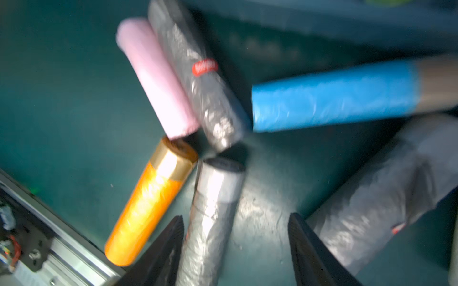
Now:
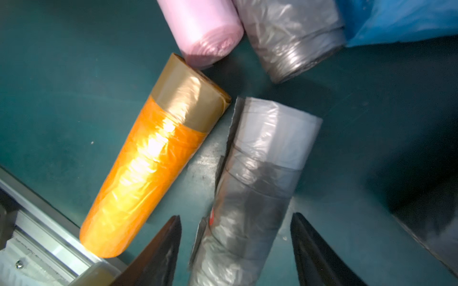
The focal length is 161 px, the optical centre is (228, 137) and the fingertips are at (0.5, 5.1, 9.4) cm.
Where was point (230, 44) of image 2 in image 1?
[192, 130]
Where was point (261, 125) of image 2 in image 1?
[208, 179]
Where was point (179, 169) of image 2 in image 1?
[167, 204]
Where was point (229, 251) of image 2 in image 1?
[195, 254]
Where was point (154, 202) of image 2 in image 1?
[153, 227]
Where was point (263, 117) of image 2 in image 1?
[210, 175]
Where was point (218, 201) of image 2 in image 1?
[190, 223]
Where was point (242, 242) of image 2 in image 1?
[202, 247]
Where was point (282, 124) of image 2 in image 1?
[219, 179]
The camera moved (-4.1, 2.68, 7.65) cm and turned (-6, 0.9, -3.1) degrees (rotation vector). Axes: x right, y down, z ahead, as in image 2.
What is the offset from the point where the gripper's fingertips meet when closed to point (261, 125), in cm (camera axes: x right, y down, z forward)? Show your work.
In image 1: (208, 179)
Lens distortion: small
Corrected for the turn = (208, 179) rotated by (6, -0.9, 3.1) degrees = (204, 160)
Shift in x = 204 - 261 = -57 px
Pixels from centre = 204 - 228 = -24 px
Depth = (focal length * move right - pixels from centre * move ahead) / shift = (161 * (-4.1) - (-24) * 7.65) / (-57) = (-660.1 - (-183.6)) / (-57) = -476.5 / (-57) = 8.4 cm
Right of the camera = (x - centre x) * depth / focal length = (261 - 228) * 8.4 / 161 = 1.7 cm
Down from the camera = (y - centre y) * depth / focal length = (125 - 137) * 8.4 / 161 = -0.6 cm
Offset = (right, down, depth) - fingertips = (1.7, -0.6, 8.4) - (0.5, 5.1, 9.4) = (1.2, -5.7, -1.0) cm
Between the fingers? no
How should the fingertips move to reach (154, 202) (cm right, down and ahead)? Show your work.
In image 1: (153, 227)
Lens distortion: small
Corrected for the turn = (153, 227) rotated by (6, -0.9, 3.1) degrees = (150, 203)
Shift in x = 150 - 154 = -4 px, too small to triangulate
Estimated depth: about 12.5 cm
Right of the camera: about -5.7 cm
Down from the camera: about 4.8 cm
Offset = (right, down, depth) - fingertips = (-5.7, 4.8, 12.5) - (0.5, 5.1, 9.4) = (-6.2, -0.3, 3.1) cm
Between the fingers? no
